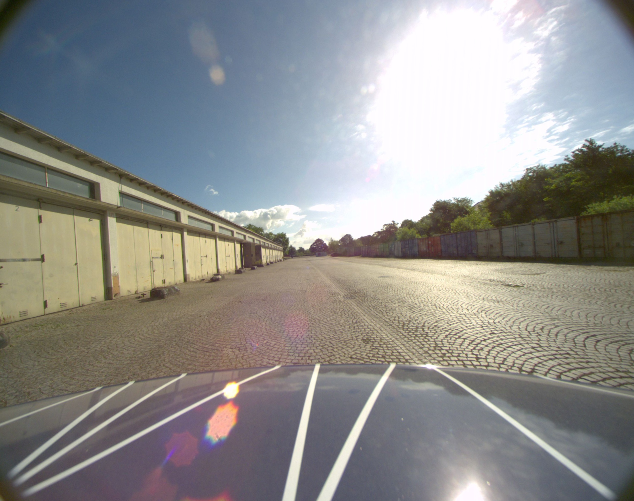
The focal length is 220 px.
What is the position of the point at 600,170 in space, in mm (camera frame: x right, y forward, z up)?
(32817, 25894, 9634)

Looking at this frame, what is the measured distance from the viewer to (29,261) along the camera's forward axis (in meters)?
6.62

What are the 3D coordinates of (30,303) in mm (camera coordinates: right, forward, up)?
(-8493, 6575, -1487)

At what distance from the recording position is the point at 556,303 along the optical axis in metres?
6.00

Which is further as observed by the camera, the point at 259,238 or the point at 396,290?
the point at 259,238

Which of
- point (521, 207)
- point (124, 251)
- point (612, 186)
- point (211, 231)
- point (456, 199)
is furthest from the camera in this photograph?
point (456, 199)

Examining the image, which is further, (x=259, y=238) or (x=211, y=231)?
(x=259, y=238)

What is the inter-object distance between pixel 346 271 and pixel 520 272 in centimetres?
1153

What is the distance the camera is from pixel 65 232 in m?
7.71

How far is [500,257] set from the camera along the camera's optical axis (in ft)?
59.7

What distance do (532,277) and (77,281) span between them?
61.5 ft

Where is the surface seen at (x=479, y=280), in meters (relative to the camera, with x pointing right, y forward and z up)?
(7.55, 10.41, -1.30)

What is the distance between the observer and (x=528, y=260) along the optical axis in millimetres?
15950

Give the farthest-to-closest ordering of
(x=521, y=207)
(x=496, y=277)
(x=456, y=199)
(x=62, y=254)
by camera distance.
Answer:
(x=456, y=199) > (x=521, y=207) > (x=496, y=277) > (x=62, y=254)

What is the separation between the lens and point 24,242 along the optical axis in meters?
6.53

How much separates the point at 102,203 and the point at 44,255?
2912mm

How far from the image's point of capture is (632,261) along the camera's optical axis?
34.9 feet

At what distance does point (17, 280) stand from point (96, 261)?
2491mm

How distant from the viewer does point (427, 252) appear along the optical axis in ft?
92.9

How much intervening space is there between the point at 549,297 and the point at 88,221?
16109mm

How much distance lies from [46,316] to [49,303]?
411mm

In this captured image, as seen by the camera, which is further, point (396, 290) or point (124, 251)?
point (124, 251)

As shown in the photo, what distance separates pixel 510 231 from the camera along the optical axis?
1720 centimetres
